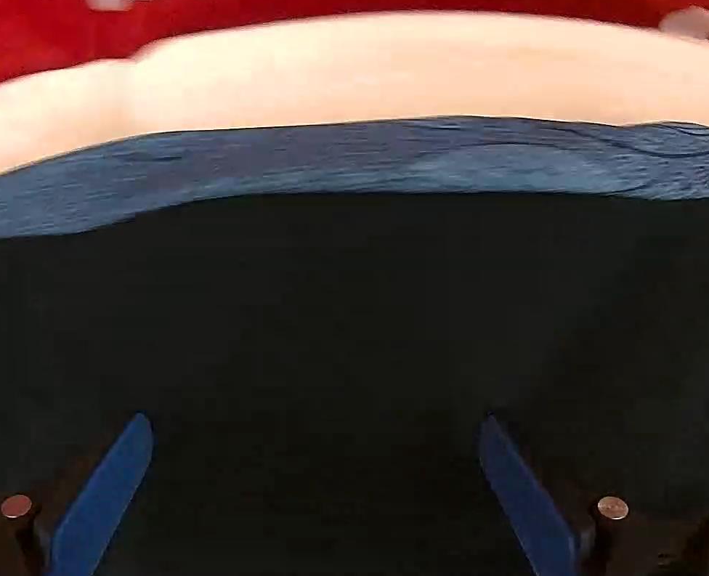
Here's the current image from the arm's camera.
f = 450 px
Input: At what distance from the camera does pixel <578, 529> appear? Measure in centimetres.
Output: Close to 6.4 centimetres.
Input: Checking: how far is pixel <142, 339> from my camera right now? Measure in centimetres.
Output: The depth is 14.5 centimetres.
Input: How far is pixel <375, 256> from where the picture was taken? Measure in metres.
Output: 0.148 metres from the camera.
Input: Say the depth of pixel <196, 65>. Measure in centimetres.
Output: It's roughly 17.6 centimetres from the lens.
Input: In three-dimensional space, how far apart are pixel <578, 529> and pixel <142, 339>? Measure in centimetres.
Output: 14.2 centimetres
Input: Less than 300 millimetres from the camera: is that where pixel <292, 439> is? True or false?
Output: True.
